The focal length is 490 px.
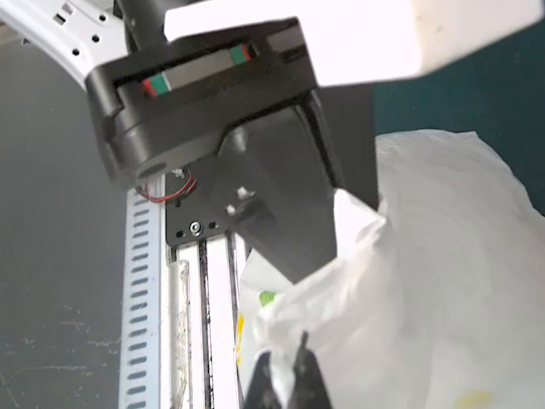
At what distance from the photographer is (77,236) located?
1.807 ft

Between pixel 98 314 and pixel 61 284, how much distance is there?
0.192 feet

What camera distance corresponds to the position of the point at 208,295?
486mm

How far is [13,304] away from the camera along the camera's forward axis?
1.783 feet

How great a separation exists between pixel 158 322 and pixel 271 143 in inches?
15.16

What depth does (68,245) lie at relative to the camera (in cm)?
55.2

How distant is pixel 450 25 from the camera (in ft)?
0.22

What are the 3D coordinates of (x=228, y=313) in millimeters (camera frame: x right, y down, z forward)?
(-39, 88, 475)

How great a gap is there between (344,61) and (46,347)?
515mm

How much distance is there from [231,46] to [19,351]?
480mm

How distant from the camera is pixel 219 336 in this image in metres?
0.47

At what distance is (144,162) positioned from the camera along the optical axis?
13.3 cm

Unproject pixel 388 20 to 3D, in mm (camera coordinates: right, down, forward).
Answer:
(17, -25, 68)

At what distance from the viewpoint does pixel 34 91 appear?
657 millimetres
